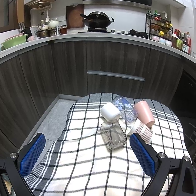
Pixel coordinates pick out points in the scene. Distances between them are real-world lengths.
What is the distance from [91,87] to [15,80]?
0.781 meters

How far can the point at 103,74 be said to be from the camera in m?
1.028

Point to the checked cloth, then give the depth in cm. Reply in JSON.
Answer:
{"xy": [88, 171], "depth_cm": 25.6}

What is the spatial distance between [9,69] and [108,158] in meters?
0.765

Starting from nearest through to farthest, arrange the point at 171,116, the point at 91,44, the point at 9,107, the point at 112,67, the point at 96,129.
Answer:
the point at 96,129, the point at 171,116, the point at 9,107, the point at 91,44, the point at 112,67

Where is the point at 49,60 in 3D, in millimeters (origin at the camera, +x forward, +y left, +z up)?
(954, 502, 411)

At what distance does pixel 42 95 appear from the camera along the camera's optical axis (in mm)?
940

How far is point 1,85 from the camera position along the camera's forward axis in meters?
0.433

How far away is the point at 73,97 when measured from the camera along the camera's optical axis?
1.273 metres

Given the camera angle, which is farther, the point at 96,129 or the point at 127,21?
the point at 127,21

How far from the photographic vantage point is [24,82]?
2.156 feet

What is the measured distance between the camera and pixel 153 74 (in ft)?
2.993

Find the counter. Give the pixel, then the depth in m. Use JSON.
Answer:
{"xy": [72, 35], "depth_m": 0.806}

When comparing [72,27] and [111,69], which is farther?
[72,27]

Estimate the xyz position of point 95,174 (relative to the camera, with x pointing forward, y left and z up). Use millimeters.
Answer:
(250, 0, -231)

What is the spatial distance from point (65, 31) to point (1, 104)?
1250 mm

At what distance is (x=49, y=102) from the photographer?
1084 mm

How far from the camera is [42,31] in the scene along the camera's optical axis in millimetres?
1108

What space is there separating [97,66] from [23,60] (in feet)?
2.221
